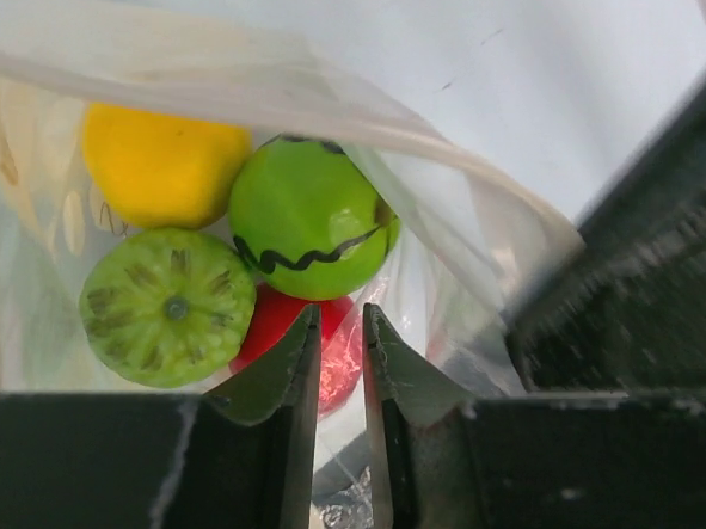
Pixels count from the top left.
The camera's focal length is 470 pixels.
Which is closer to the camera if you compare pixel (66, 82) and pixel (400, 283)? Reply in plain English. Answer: Comparing how far pixel (66, 82) and pixel (400, 283) are from the camera, the nearer is pixel (66, 82).
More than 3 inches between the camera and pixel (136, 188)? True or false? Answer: True.
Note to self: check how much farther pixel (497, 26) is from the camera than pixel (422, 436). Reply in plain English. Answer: The extra depth of pixel (497, 26) over pixel (422, 436) is 11.6 inches.
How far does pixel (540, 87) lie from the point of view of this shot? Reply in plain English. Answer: The camera is separated from pixel (540, 87) by 13.9 inches.
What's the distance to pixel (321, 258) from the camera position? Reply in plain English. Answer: Relative to the camera, pixel (321, 258) sits at a depth of 7.8 inches.
